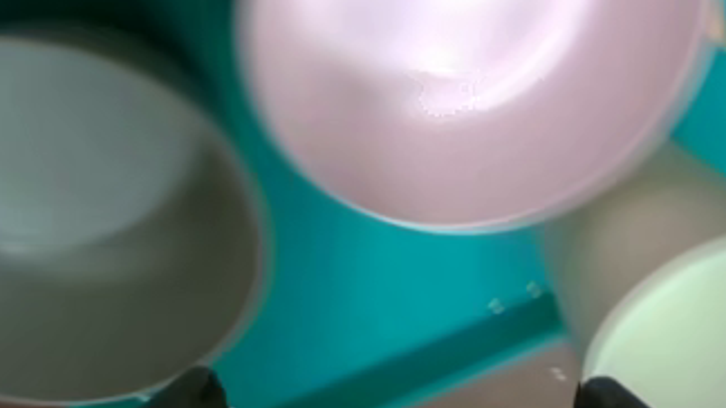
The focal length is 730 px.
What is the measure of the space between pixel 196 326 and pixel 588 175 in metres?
0.129

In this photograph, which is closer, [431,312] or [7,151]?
[7,151]

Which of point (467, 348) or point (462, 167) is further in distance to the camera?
point (467, 348)

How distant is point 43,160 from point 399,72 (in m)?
0.116

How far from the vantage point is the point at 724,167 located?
25.9 cm

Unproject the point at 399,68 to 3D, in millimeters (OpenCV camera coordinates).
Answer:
(12, -42, 222)

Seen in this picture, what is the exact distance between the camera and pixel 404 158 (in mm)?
222

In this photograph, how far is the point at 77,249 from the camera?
254 mm

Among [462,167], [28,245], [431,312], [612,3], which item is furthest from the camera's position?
[431,312]

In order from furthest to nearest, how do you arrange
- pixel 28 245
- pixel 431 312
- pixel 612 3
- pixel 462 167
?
pixel 431 312 > pixel 28 245 > pixel 462 167 > pixel 612 3

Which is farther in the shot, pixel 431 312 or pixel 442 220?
pixel 431 312

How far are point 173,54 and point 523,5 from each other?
0.106 m

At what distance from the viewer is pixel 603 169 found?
209 millimetres

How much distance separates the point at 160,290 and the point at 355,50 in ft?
0.334

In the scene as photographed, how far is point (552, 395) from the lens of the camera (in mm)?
330

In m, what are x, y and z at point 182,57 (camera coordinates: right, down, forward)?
(-0.054, -0.044, 0.219)

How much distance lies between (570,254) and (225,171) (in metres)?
0.113

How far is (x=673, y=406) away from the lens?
208 mm

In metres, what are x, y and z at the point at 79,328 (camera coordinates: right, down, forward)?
(-0.091, 0.040, 0.244)

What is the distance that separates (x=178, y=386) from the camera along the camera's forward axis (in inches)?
3.47

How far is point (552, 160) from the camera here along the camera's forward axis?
0.718 feet

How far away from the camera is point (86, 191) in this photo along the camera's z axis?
24.3 centimetres

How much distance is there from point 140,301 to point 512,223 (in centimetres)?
12.4
